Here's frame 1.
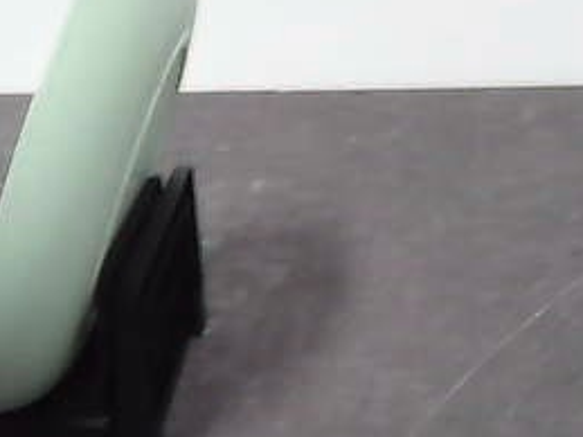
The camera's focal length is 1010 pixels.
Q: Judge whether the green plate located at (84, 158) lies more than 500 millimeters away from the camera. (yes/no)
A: No.
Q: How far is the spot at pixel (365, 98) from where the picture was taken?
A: ~754 millimeters.
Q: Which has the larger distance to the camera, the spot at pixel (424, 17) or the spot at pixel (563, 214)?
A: The spot at pixel (424, 17).
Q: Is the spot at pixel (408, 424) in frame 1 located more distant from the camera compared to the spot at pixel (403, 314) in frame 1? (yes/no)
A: No.
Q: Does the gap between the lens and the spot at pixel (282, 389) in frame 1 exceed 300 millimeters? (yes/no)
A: Yes.
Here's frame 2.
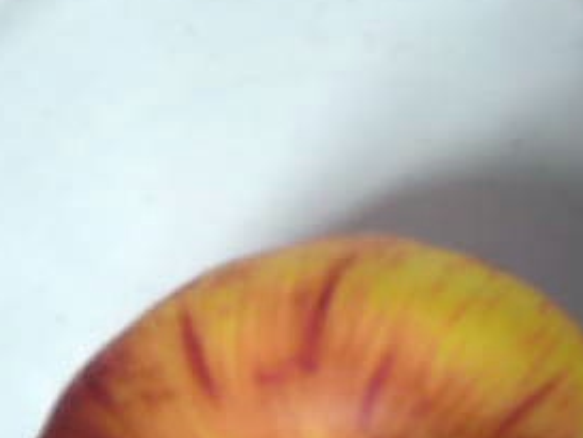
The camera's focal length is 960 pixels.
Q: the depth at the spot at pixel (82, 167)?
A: ~147 millimeters.
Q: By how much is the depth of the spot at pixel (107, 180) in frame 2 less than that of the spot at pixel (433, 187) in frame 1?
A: 452 millimeters.
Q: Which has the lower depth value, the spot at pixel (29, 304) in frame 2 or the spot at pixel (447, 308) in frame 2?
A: The spot at pixel (447, 308) in frame 2.
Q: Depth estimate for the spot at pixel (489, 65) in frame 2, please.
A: ~138 millimeters.
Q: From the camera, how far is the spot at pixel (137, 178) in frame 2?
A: ~147 millimeters.
